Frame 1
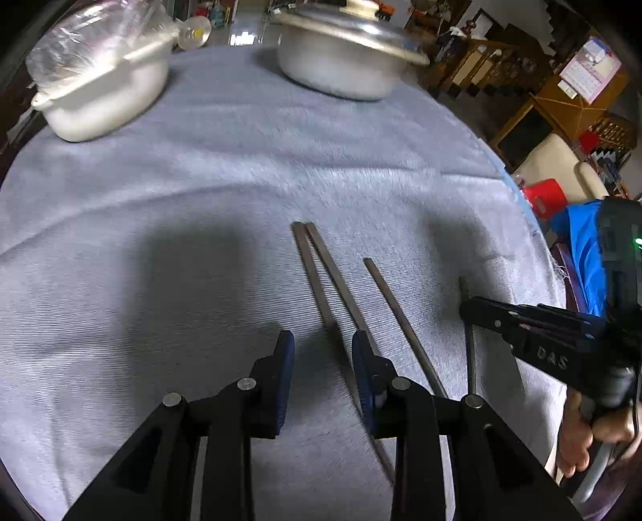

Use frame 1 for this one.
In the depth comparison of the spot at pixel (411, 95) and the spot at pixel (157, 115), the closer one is the spot at pixel (157, 115).
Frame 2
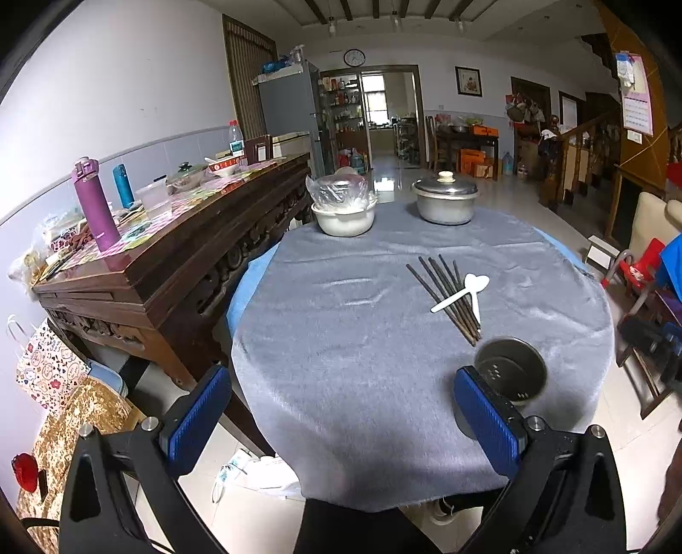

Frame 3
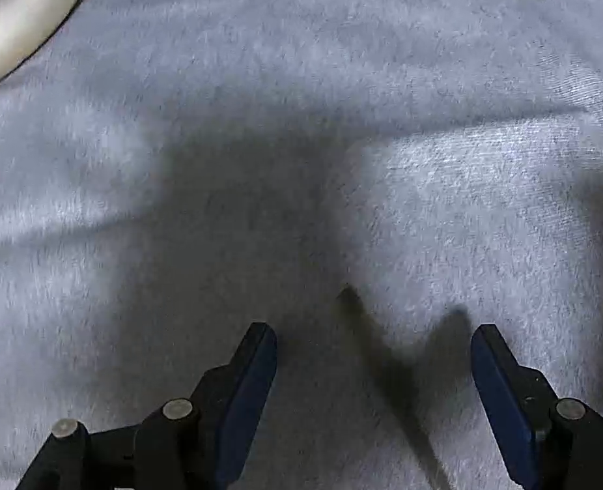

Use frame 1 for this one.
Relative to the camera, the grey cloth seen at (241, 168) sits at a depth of 175 mm.
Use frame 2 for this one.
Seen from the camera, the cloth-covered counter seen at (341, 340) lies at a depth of 402 mm.
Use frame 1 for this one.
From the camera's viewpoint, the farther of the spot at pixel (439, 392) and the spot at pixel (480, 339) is the spot at pixel (480, 339).
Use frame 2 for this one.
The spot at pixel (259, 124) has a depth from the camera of 2505 mm.
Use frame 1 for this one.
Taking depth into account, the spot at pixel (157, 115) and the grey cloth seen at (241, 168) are 142 mm apart.
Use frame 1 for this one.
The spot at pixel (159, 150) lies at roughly 162 mm from the camera.
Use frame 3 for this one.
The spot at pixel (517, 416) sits 69 mm from the camera.
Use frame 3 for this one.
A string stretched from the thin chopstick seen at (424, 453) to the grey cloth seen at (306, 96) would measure 143 mm.
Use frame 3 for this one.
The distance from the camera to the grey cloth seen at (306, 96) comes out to 158 mm.
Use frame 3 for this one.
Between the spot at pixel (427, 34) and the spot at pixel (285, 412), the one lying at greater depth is the spot at pixel (427, 34).
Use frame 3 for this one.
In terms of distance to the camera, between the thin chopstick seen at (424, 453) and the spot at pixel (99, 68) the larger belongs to the spot at pixel (99, 68).
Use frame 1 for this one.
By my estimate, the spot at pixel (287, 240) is 163 mm from the camera.
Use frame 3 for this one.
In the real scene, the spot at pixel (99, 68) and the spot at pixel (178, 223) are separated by 106 mm, point to point.
